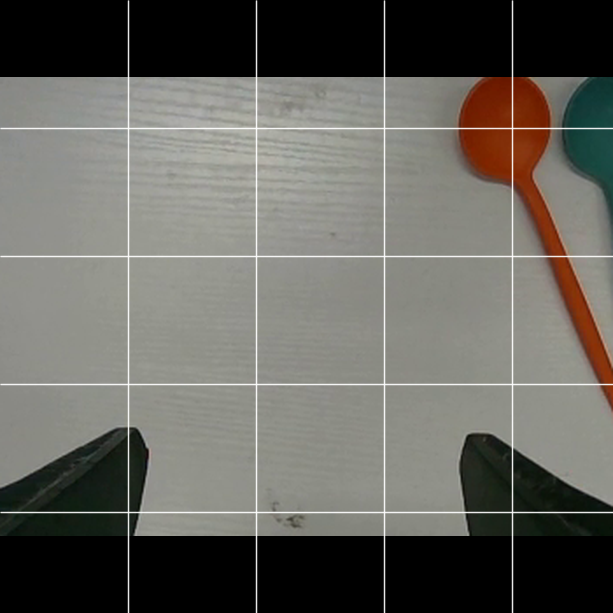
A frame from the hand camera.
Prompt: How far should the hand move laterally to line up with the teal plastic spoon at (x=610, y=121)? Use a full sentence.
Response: Measured left/right from the fingertips, the teal plastic spoon at (x=610, y=121) sits 125 mm right.

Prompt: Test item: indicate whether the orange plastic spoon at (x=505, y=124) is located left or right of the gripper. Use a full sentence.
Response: Relative to my fingers, the orange plastic spoon at (x=505, y=124) is on my right.

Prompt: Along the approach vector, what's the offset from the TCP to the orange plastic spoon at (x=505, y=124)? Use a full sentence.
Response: Moving straight along its axis, the tool tip reaches the level of the orange plastic spoon at (x=505, y=124) after 180 mm.

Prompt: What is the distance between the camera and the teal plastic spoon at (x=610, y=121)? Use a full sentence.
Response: Seen from the camera, the teal plastic spoon at (x=610, y=121) lies at a depth of 289 mm.

